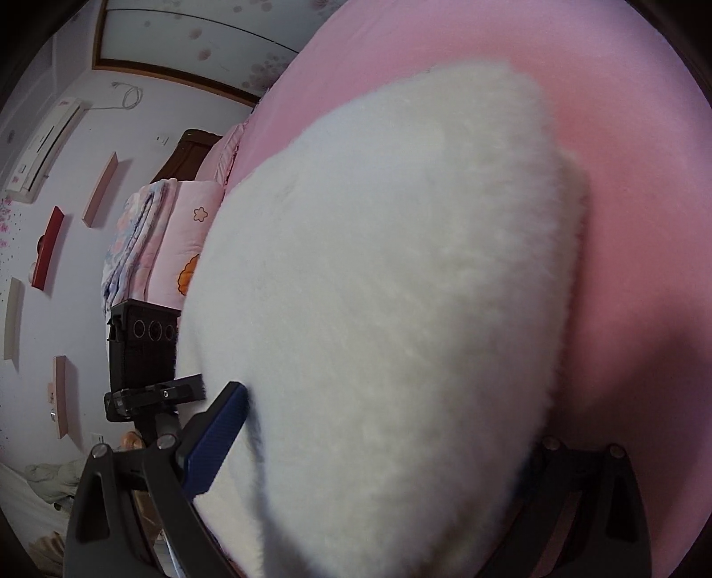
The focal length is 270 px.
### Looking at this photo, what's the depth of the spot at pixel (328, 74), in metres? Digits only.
0.290

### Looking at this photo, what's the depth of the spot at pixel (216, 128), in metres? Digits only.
1.545

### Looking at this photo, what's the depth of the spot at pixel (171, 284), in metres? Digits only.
0.838

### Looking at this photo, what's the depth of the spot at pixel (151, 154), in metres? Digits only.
1.247

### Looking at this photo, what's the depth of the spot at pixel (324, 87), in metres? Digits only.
0.278

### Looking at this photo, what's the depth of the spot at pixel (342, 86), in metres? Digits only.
0.223

